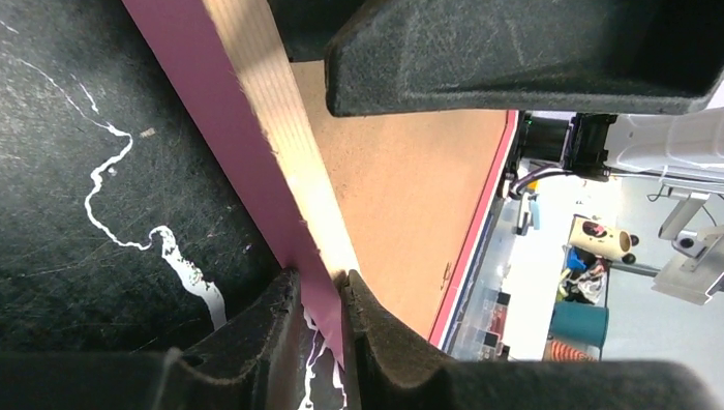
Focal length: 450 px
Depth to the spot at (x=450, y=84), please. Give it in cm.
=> It's roughly 7.7 centimeters from the lens.
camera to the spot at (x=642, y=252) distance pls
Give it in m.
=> Looks like 2.773 meters.
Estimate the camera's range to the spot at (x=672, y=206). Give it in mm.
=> The camera is 1038 millimeters from the spot at (x=672, y=206).
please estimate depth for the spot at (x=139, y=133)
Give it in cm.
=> The spot at (x=139, y=133) sits about 8.6 centimeters away.
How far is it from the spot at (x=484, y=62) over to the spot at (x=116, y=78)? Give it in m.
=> Roughly 0.066 meters.
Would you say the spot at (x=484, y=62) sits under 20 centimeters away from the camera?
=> Yep
